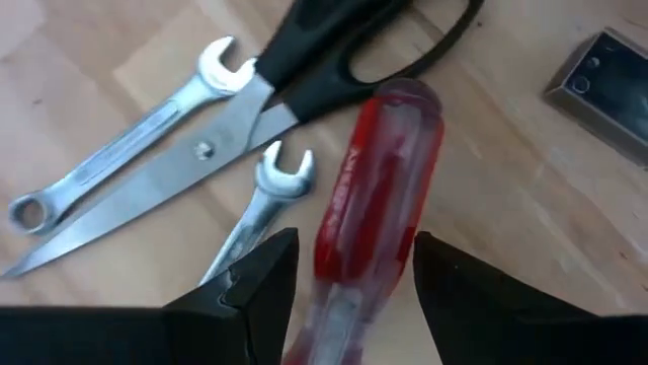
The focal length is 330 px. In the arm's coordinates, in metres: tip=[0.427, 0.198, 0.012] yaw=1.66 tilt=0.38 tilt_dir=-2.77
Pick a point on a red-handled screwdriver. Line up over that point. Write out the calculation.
Red-handled screwdriver: pixel (375, 193)
Where the gripper would land: (357, 239)
Offset right in the image: about 0.005 m
Offset up in the image: about 0.016 m
Image right, in the arm's axes = (cos(yaw), sin(yaw)) = (cos(1.66), sin(1.66)) = (-0.089, 0.996)
Image up, in the arm's axes = (-sin(yaw), cos(yaw)) = (-0.996, -0.089)
Move = offset right * image right + offset up * image up = 0.005 * (-0.089, 0.996) + 0.016 * (-0.996, -0.089) = (-0.016, 0.004) m
Target = tip + move = (0.427, 0.198) + (-0.016, 0.004) = (0.411, 0.202) m
Length of the move = sqrt((-0.016)^2 + 0.004^2) = 0.016 m
Already lined up (within 0.02 m)? 0.016 < 0.02, so yes
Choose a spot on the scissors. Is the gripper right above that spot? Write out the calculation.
Scissors: pixel (303, 82)
Where the gripper would land: (357, 239)
Offset right in the image: about -0.021 m
Offset up in the image: about 0.056 m
Image right, in the arm's axes = (cos(yaw), sin(yaw)) = (cos(1.66), sin(1.66)) = (-0.089, 0.996)
Image up, in the arm's axes = (-sin(yaw), cos(yaw)) = (-0.996, -0.089)
Move = offset right * image right + offset up * image up = -0.021 * (-0.089, 0.996) + 0.056 * (-0.996, -0.089) = (-0.054, -0.026) m
Target = tip + move = (0.427, 0.198) + (-0.054, -0.026) = (0.373, 0.172) m
Length of the move = sqrt((-0.054)^2 + (-0.026)^2) = 0.060 m
Lined up (within 0.02 m)? 0.060 >= 0.02, so no
